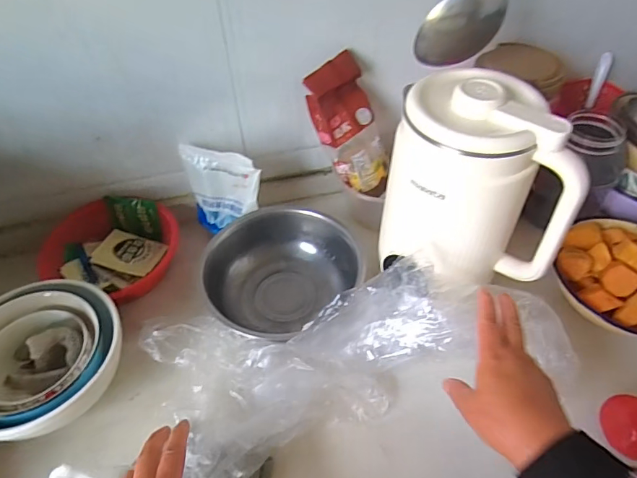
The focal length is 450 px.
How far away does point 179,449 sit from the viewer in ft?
1.241

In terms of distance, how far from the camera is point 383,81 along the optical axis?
622 mm

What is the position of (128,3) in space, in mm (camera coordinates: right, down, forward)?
(-207, -256, 491)

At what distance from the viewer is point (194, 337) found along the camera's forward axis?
1.661 ft

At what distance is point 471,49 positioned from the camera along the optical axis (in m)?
0.538

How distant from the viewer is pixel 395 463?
45.6cm

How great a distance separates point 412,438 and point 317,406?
0.103 metres

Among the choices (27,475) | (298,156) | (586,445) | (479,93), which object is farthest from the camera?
(298,156)

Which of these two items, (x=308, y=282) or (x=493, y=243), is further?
(x=308, y=282)

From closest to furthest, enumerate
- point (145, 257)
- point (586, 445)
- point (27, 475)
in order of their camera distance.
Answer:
point (586, 445) < point (27, 475) < point (145, 257)

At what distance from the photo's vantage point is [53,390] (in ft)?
1.457

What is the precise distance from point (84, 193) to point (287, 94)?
0.311 m

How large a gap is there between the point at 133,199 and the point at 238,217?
0.519 ft

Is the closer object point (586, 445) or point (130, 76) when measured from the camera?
point (586, 445)

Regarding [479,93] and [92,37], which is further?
[92,37]

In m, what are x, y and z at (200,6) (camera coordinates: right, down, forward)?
(-0.133, -0.262, 0.506)

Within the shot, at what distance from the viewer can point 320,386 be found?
0.477 m

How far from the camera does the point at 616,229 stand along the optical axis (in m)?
0.572

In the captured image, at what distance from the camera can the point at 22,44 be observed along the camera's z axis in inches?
19.00

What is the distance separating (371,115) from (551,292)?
12.64 inches

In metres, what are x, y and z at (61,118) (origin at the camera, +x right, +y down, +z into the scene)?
(-0.312, -0.146, 0.547)

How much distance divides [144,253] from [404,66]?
1.434 ft

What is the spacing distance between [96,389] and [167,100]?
35.4 centimetres
